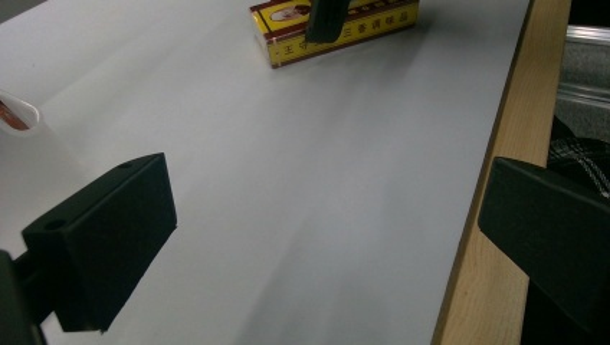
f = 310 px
Distance from camera: which is greater, the spot at [510, 232] or the spot at [169, 262]?
spot at [169, 262]
How far does the camera sit from the spot at [609, 135], in inches? Leave out the unit.
29.9
Tell me the distance from the viewpoint to the spot at [474, 22]. I need it in inches. Leave out the unit.
9.9
Can you tell me whether the spot at [324, 239] or the spot at [307, 38] is closer to the camera?
spot at [324, 239]
